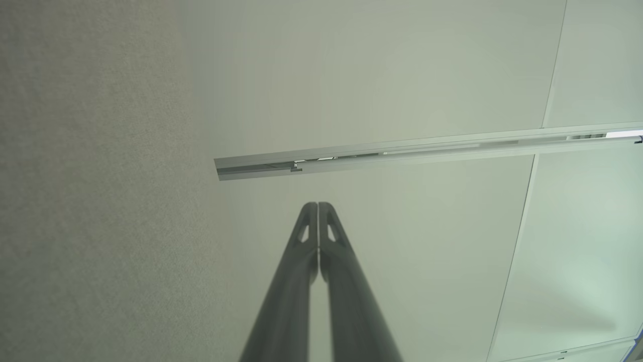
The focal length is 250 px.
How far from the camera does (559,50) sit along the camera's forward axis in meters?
0.66

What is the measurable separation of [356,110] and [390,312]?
76.1 cm

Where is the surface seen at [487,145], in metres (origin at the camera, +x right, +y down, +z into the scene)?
(0.503, -0.139, 0.742)

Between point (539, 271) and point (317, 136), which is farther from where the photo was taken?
point (539, 271)

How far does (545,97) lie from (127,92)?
98.5 centimetres

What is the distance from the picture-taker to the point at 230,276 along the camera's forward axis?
404 mm

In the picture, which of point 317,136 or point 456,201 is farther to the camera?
point 456,201

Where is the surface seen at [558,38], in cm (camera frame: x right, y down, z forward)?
(65.9, -42.4, 64.7)

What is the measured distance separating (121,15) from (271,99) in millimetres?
464

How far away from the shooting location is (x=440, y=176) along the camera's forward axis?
30.59 inches

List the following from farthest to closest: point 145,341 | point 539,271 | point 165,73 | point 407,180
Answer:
point 539,271 → point 407,180 → point 165,73 → point 145,341

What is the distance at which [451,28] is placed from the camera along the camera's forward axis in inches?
24.52

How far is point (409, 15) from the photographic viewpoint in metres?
0.61

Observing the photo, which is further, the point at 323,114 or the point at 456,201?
the point at 456,201

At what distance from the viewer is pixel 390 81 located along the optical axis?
2.171ft

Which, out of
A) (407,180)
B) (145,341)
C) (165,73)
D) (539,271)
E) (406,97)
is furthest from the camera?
(539,271)

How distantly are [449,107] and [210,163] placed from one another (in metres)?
0.65

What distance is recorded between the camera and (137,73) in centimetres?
21.9

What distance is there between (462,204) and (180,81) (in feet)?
2.77

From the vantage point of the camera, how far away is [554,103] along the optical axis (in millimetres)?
712

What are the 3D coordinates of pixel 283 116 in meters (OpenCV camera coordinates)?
(-0.105, -0.203, 0.674)

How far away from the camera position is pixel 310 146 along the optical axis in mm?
709

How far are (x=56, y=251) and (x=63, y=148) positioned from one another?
6.2cm
